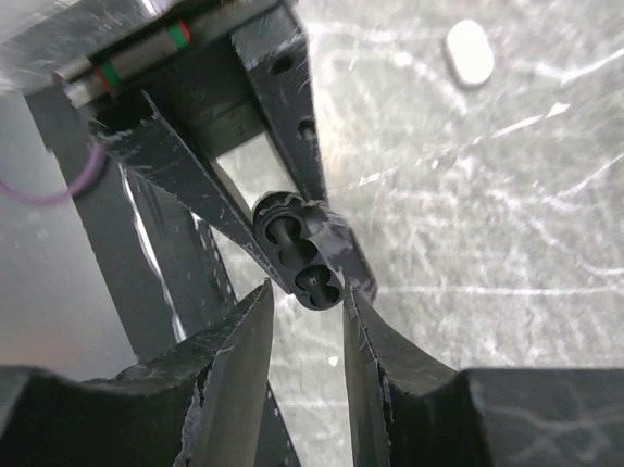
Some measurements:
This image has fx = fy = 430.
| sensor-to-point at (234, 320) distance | 10.7 centimetres |
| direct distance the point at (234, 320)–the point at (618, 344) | 55.2 centimetres |
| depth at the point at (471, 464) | 3.0 centimetres |
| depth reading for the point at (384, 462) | 6.0 centimetres |
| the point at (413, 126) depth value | 47.4 centimetres |
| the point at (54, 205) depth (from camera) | 44.0 centimetres |
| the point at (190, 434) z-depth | 6.2 centimetres |
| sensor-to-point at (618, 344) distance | 49.1 centimetres |
